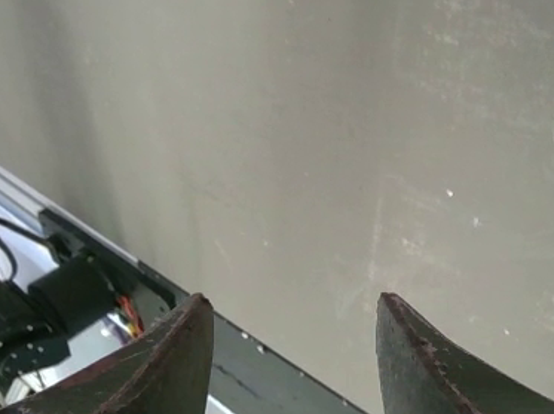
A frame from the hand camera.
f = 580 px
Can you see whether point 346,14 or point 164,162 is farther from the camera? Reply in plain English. Of point 346,14 and point 164,162, the one sitting further away is point 164,162.
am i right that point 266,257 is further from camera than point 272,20 yep
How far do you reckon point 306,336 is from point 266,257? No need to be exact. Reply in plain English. Straight-line distance, point 306,336 to point 266,257: 6 centimetres.
